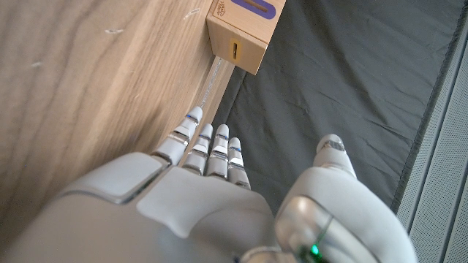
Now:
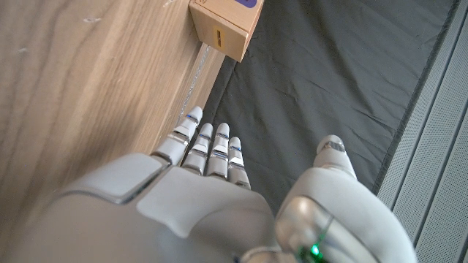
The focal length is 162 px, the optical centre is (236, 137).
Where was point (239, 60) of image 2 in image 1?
[254, 72]
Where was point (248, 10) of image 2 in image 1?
[267, 21]
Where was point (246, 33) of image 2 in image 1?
[265, 45]
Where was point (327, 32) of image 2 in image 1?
[335, 44]
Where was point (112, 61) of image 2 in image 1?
[132, 76]
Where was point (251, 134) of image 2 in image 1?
[262, 147]
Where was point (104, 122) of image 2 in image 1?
[119, 142]
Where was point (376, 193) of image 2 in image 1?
[397, 208]
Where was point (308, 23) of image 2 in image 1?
[315, 35]
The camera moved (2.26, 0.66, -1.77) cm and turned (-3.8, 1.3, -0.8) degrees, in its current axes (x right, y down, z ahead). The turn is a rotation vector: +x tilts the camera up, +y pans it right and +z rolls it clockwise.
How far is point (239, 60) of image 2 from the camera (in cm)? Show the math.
Same point in image 1: (254, 72)
Lens distortion: small, but non-square pixels can throw off triangulation
Estimated depth ≈ 30.9 cm
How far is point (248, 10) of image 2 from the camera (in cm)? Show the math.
Same point in image 1: (267, 21)
Lens distortion: small, but non-square pixels can throw off triangulation
Estimated depth ≈ 23.1 cm
